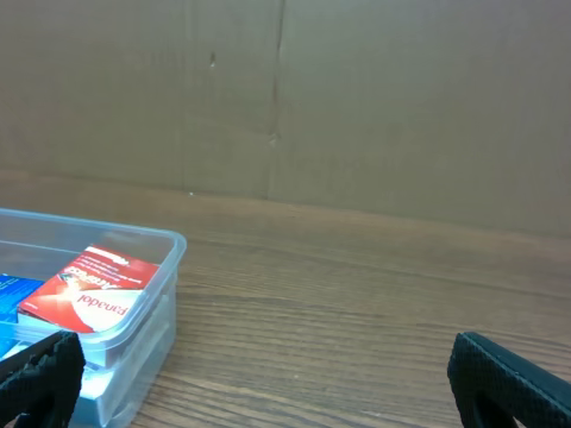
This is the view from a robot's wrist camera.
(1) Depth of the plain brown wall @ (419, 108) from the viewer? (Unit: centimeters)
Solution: 56.6 centimeters
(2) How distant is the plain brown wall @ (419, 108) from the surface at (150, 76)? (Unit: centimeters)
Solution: 41.1 centimeters
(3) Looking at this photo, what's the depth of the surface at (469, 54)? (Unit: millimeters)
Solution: 532 millimeters
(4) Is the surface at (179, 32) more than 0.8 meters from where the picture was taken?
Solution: No
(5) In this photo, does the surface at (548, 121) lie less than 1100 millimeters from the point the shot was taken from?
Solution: Yes
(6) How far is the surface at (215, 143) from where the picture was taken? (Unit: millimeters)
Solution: 624 millimeters
